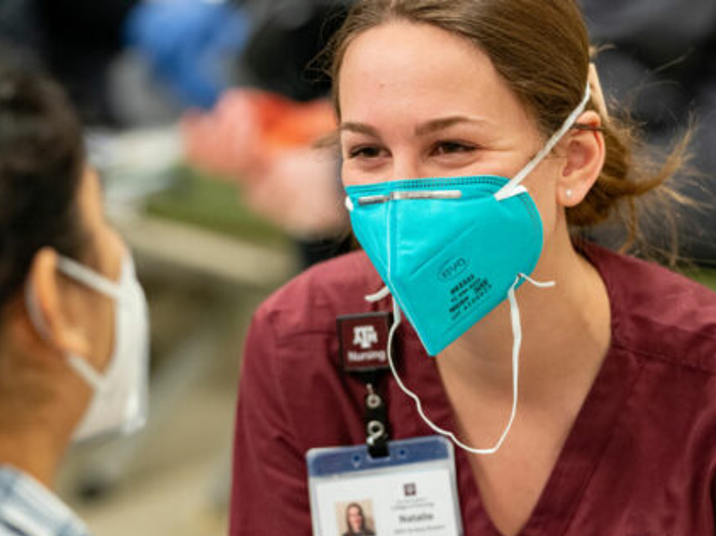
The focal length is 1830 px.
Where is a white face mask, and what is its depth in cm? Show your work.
Location: (124, 360)
Edge pixels: (102, 275), (117, 433)
Size in pixels = √((117 − 102)² + (433 − 275)²) = 159 px
True size ≈ 10.5 cm
Distance = focal length × true size ÷ size in pixels = 1830 × 10.5 ÷ 159 = 120.8 cm
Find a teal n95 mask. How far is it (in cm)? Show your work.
Location: (452, 251)
Edge pixels: (421, 414), (587, 85)
Size in pixels = √((587 − 421)² + (414 − 85)²) = 369 px
True size ≈ 23.7 cm
Distance = focal length × true size ÷ size in pixels = 1830 × 23.7 ÷ 369 = 117.5 cm
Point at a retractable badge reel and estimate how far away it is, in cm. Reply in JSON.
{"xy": [382, 472], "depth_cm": 126.2}
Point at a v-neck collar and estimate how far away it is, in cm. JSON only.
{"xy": [564, 469], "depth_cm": 123.1}
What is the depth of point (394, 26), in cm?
116.3
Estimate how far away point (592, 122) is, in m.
1.193
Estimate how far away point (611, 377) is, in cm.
122.7
